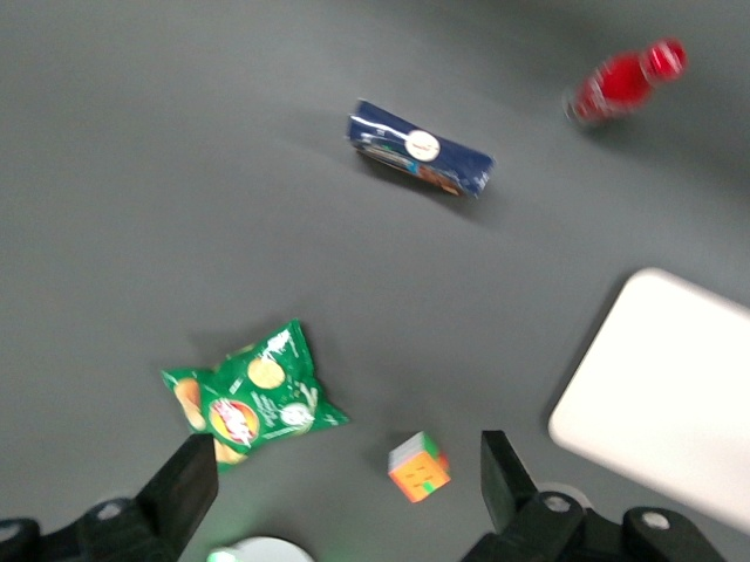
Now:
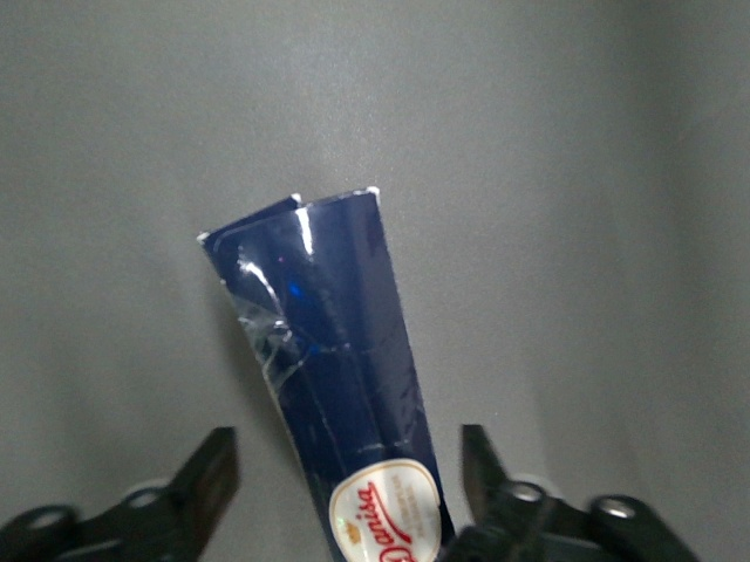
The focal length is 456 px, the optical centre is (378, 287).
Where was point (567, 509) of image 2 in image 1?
on the gripper
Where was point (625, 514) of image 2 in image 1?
on the gripper
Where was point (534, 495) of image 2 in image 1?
on the gripper
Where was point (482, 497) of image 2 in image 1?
on the gripper
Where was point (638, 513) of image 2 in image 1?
on the gripper
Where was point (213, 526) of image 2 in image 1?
on the gripper
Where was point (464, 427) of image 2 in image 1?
on the gripper
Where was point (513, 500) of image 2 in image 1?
on the gripper
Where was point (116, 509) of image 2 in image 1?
on the gripper
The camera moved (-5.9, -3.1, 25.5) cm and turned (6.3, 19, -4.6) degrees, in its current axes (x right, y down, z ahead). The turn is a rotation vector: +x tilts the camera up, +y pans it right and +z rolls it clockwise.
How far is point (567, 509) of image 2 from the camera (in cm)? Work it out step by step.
Same point in image 1: it moves with the camera, so can't triangulate
Depth by eye ≈ 10.9 cm
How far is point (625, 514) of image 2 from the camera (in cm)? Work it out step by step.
Same point in image 1: it moves with the camera, so can't triangulate
Depth by eye ≈ 9.5 cm
